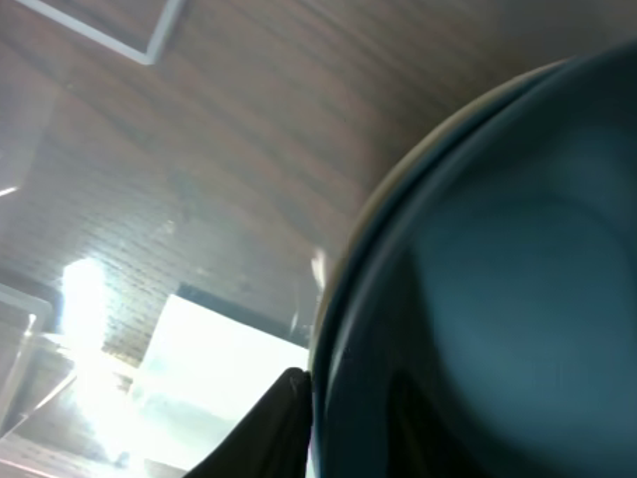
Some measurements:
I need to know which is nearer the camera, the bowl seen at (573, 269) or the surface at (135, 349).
the bowl seen at (573, 269)

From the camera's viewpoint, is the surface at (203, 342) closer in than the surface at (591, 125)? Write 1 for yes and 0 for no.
0

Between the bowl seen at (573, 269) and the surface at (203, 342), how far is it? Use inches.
5.6 inches

